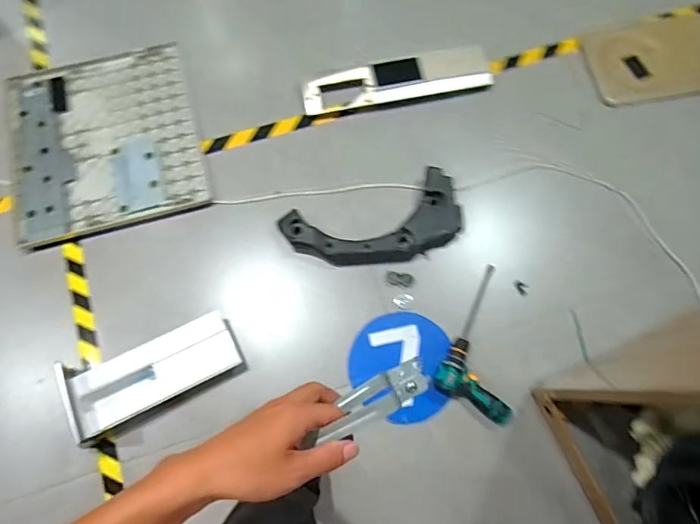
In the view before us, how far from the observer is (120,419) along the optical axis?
45.55 inches

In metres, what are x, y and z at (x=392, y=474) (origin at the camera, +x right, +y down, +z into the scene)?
(0.107, 0.542, 1.188)

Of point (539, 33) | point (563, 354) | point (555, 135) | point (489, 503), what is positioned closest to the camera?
point (489, 503)

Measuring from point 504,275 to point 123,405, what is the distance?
1.07m

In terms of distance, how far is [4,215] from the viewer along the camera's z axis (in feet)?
4.36

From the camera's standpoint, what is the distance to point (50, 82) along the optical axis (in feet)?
4.67

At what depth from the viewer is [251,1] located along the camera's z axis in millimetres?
1532

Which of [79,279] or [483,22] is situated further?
[483,22]

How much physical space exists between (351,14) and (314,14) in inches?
7.90

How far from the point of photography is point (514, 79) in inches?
57.48

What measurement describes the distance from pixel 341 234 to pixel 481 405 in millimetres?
573

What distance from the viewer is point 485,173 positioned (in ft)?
4.87

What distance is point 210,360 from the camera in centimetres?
119.4

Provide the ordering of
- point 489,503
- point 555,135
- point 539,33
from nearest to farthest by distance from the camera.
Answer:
point 489,503
point 555,135
point 539,33

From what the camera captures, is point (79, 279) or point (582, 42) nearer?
point (79, 279)

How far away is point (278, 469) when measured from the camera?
0.33 meters

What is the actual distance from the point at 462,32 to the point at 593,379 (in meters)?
1.48

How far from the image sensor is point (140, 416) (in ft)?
3.87

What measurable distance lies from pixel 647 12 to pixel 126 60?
1783 mm

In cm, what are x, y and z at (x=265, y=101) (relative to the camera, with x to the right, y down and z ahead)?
(-26.7, -50.7, 147.3)

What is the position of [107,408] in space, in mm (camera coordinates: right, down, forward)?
(-602, 365, 1158)

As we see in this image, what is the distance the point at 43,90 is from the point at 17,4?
463 millimetres

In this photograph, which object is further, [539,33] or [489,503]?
[539,33]
